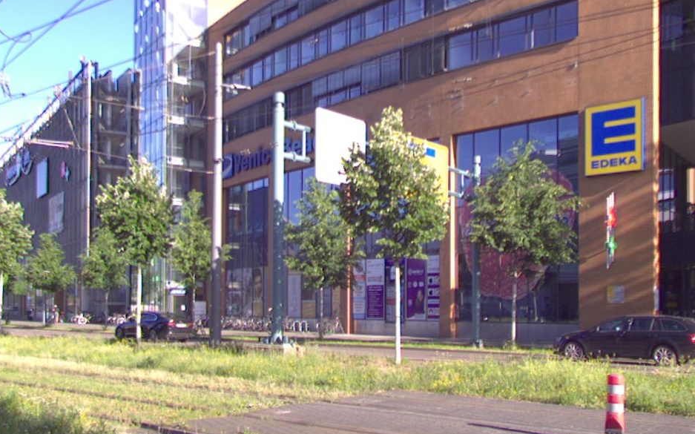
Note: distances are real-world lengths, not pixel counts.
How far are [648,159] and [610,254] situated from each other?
13.8 ft

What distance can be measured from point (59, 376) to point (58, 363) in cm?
311

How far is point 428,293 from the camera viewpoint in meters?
39.9

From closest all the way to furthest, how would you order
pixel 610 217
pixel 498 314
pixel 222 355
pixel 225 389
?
pixel 225 389
pixel 222 355
pixel 610 217
pixel 498 314

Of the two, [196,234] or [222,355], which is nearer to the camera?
[222,355]

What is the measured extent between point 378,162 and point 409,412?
8058 mm

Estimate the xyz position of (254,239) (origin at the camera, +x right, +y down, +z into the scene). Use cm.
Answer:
(-670, 161, 5260)

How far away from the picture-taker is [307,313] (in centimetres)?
4709

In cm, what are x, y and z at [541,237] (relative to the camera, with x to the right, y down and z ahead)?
(729, 81, 2833)

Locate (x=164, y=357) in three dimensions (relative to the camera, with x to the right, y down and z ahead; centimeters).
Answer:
(-558, 414, 2201)

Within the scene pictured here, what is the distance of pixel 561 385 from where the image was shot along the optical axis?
13.9 m

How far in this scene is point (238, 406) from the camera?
12.2 meters

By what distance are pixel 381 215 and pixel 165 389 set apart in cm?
649

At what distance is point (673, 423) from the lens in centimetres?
1069

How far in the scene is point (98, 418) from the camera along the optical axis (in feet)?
34.7

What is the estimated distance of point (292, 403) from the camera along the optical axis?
41.1ft

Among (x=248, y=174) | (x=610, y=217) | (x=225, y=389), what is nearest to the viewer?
(x=225, y=389)

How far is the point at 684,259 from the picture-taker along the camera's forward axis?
36554mm

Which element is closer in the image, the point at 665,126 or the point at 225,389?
the point at 225,389

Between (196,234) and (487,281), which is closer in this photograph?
(487,281)

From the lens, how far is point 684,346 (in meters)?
21.3

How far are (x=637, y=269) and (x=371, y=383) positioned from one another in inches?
820

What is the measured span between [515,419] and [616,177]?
2484cm
